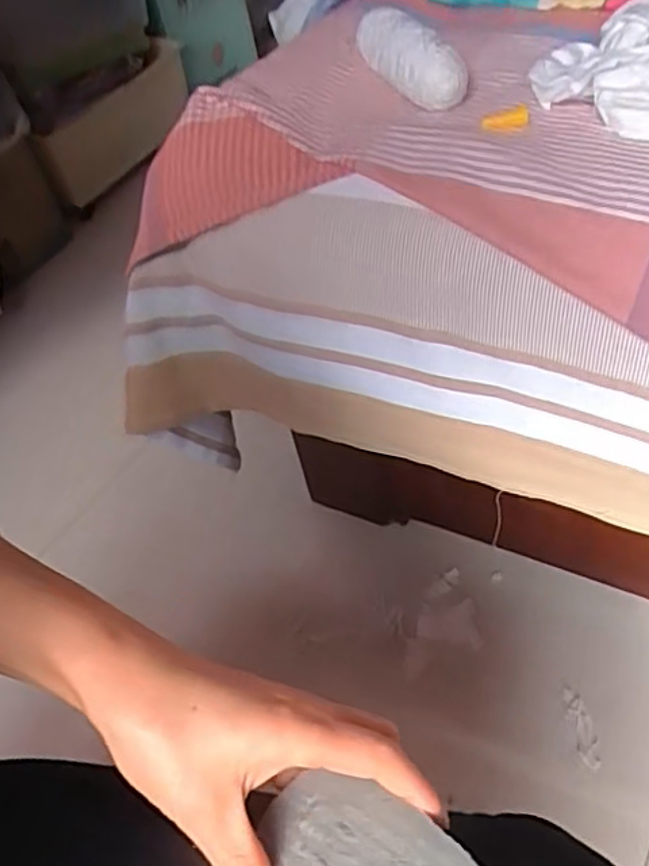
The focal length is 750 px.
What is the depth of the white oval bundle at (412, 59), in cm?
61.5
